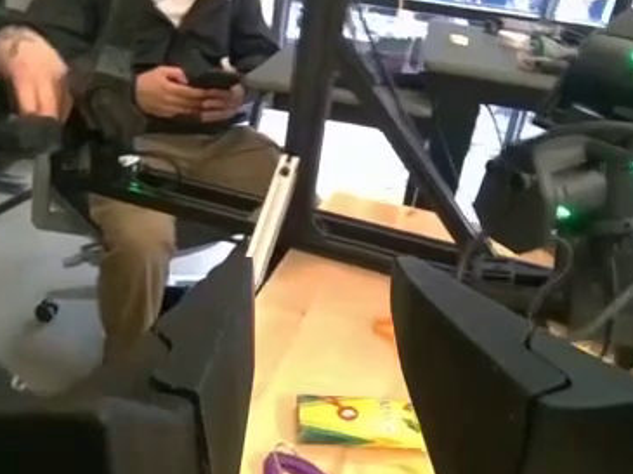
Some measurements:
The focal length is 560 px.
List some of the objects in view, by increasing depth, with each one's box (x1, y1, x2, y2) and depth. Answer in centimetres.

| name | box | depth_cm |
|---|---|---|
| yellow crayon box | [297, 394, 425, 450] | 39.2 |
| office chair | [31, 149, 234, 323] | 141.0 |

